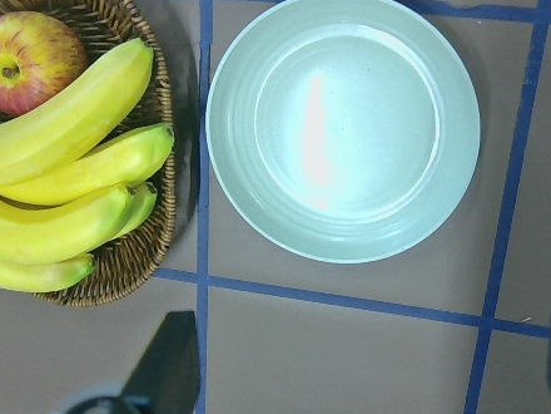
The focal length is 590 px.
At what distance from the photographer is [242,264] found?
1.624ft

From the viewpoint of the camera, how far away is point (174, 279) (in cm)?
51.7

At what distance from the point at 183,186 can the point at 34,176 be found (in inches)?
4.46

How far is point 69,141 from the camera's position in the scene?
40.1 cm

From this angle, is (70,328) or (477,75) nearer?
(477,75)

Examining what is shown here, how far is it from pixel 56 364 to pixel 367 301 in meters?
0.310

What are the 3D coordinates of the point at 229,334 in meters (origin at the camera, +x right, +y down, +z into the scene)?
(-0.039, 0.110, 0.522)

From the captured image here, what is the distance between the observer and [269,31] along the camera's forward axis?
0.405m

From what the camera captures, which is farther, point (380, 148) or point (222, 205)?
point (222, 205)

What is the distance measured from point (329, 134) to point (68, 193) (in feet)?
0.636

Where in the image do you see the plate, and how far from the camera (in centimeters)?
(343,124), 42.6 centimeters

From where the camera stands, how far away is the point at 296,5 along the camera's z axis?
1.281 ft

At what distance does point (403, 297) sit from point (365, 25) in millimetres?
215

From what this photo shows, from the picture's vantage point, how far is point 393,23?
0.384m

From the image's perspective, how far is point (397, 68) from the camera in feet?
1.316

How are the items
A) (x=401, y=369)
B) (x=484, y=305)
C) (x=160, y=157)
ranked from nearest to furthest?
(x=160, y=157) < (x=484, y=305) < (x=401, y=369)

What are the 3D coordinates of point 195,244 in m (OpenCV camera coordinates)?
(-0.066, 0.031, 0.500)

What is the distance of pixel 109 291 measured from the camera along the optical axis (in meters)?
0.493
